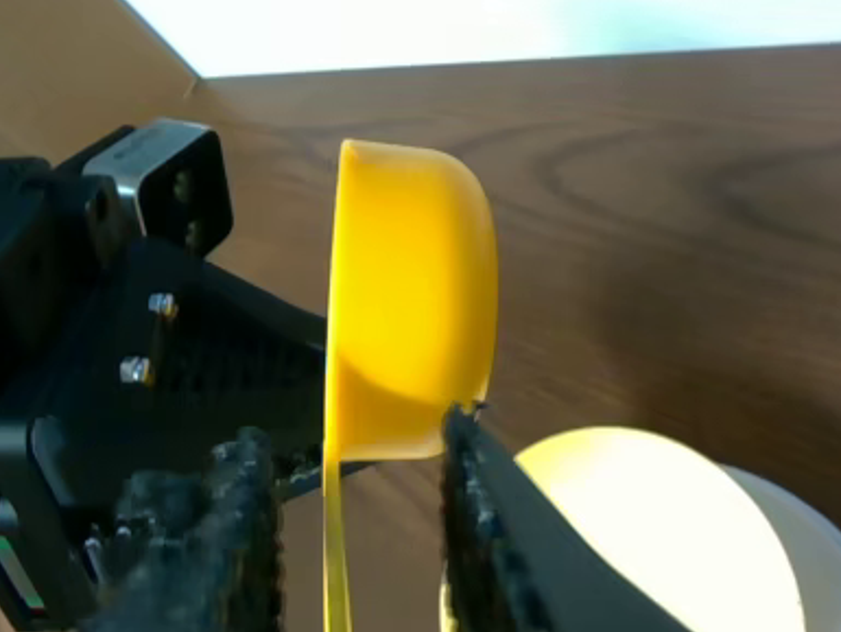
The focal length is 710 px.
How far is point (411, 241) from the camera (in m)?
0.125
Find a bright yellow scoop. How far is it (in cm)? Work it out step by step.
Pixel: (411, 316)
Edge pixels: (326, 387), (484, 395)
Apparent size = sqrt((484 - 326)^2 + (395 - 387)^2) = 158 px
Real size: about 2.9 cm
Depth = focal length * real size / apparent size = 710 * 2.9 / 158 = 13.0 cm
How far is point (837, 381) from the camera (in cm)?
30.1
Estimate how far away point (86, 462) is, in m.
0.130
